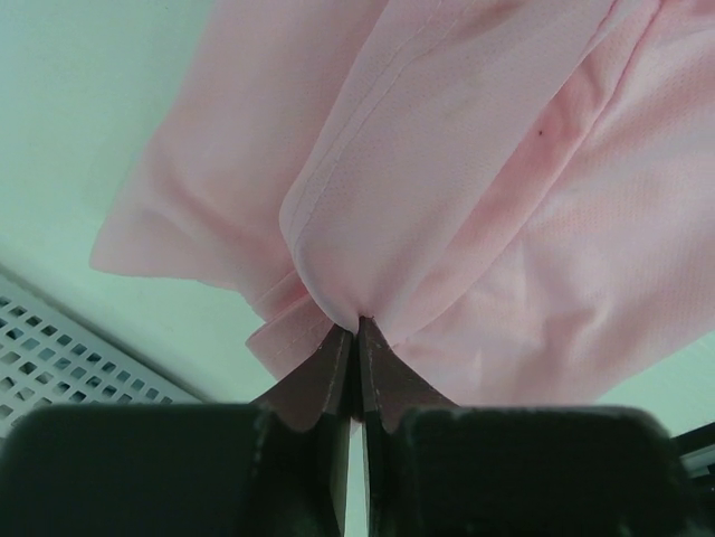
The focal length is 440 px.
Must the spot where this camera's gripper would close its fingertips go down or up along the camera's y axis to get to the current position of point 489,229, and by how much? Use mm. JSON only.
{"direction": "up", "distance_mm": 34}

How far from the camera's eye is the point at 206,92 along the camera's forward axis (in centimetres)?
17.0

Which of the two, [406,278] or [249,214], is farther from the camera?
[249,214]

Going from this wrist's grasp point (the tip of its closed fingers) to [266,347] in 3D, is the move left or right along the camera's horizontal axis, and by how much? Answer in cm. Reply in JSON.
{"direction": "left", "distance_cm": 4.0}

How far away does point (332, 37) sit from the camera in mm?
149

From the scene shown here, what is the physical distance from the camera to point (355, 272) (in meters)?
0.156

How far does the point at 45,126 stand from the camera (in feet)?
0.672

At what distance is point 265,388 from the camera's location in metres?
0.281

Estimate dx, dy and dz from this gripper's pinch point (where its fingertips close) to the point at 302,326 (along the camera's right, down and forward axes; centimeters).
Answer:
(-2.3, 0.4, 3.8)

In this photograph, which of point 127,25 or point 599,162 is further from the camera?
point 127,25

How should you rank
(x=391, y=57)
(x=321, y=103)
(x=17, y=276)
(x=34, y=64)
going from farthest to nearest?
(x=17, y=276), (x=34, y=64), (x=321, y=103), (x=391, y=57)

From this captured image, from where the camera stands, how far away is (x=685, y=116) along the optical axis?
13.1cm

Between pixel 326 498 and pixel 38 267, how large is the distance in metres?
0.291

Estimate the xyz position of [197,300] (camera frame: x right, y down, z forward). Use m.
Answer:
(-0.092, 0.014, 0.249)

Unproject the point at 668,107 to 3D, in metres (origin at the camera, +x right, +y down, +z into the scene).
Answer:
(0.094, -0.051, 0.132)

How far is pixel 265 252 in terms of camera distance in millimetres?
198

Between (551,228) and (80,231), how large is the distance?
24.0 centimetres

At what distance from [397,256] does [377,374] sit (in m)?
0.070

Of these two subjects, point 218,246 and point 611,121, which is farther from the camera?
point 218,246

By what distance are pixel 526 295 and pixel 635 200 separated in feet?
0.170

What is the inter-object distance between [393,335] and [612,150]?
0.351ft

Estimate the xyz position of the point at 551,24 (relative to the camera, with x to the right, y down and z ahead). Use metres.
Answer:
(0.053, -0.069, 0.120)

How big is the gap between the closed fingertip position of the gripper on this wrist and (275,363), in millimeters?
62

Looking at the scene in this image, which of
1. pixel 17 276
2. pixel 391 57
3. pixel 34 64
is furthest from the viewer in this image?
pixel 17 276

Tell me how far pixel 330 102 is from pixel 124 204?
12.0cm

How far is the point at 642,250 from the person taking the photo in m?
0.160

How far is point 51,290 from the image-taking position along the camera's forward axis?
0.283 metres
